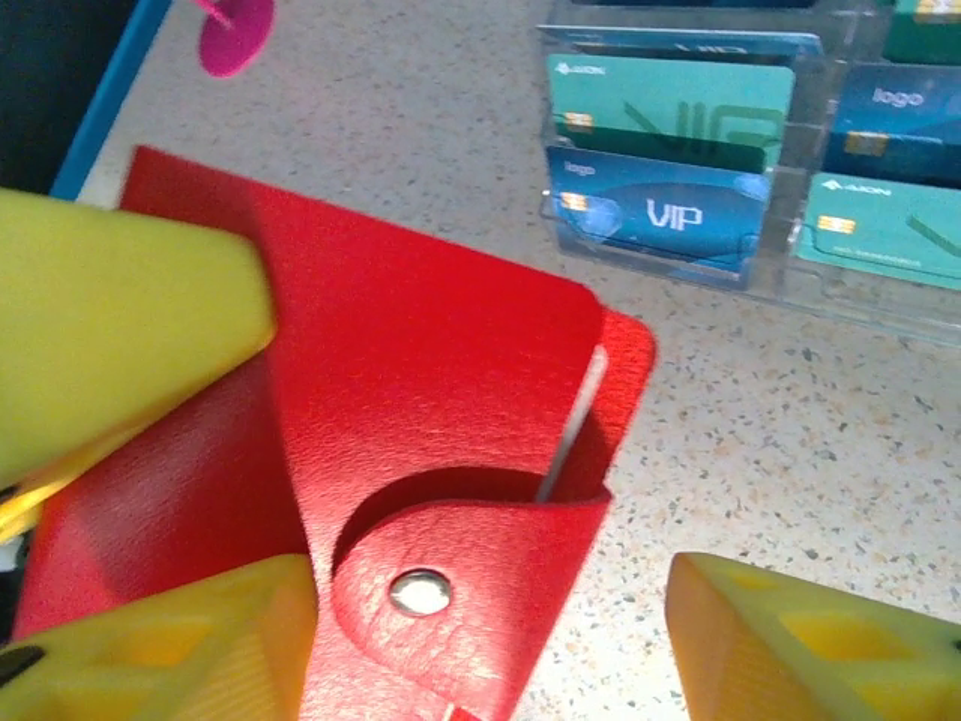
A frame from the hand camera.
1. If the gripper visits the blue VIP card @ (895, 131) and then comes home, is the homeward part of the trip rightward as seen from the wrist camera?
No.
2. Seen from in front of a backlit sign showing this photo, does the teal card @ (679, 111) appear to the left or right of the blue VIP card @ (895, 131)?
Left.
3. Would a small move of the gripper to the camera's right take it farther from the teal card @ (679, 111)?
No.
